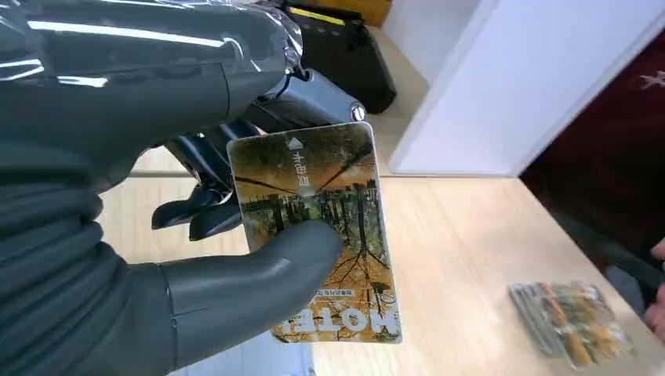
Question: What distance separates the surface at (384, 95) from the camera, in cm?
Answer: 44

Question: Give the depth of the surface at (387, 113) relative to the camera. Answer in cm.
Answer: 46

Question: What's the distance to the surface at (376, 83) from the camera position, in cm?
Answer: 43

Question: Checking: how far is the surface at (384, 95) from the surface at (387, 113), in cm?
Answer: 3

